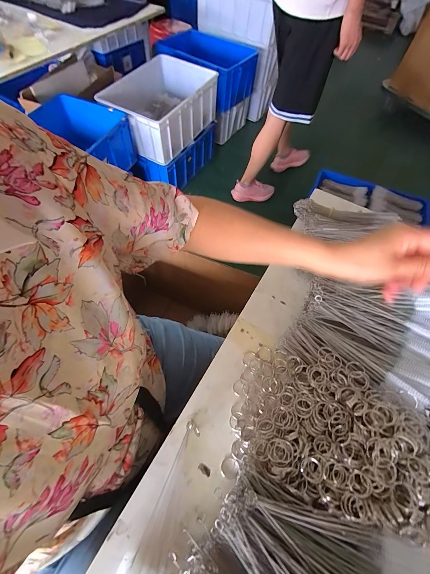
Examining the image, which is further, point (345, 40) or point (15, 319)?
point (345, 40)

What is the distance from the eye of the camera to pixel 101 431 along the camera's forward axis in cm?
24.7

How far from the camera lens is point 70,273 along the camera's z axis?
8.78 inches

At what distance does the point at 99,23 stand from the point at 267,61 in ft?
3.809

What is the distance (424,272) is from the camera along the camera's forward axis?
0.263 m

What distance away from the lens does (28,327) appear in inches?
7.58

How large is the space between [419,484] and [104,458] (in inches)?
13.53

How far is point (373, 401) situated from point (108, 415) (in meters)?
0.337

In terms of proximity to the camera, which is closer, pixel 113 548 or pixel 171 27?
pixel 113 548

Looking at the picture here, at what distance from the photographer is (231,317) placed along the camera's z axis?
979 mm

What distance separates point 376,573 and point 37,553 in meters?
0.372

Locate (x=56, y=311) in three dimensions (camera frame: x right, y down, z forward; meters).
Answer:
(-0.133, 0.020, 0.210)

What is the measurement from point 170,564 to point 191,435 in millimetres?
129

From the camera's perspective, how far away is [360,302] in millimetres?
423

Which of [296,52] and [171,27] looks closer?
[296,52]

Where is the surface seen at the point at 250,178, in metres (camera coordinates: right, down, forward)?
(0.241, -0.727, 1.678)

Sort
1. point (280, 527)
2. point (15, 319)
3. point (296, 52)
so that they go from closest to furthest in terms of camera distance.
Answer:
1. point (15, 319)
2. point (280, 527)
3. point (296, 52)

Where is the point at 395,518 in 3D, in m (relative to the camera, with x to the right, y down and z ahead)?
(0.194, 0.248, 0.268)

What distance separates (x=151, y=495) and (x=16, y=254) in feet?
1.105

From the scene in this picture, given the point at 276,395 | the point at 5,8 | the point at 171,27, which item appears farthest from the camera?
the point at 171,27

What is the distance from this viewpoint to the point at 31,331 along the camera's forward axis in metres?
0.194

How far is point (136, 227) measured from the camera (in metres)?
0.292

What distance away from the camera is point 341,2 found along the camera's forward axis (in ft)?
2.760
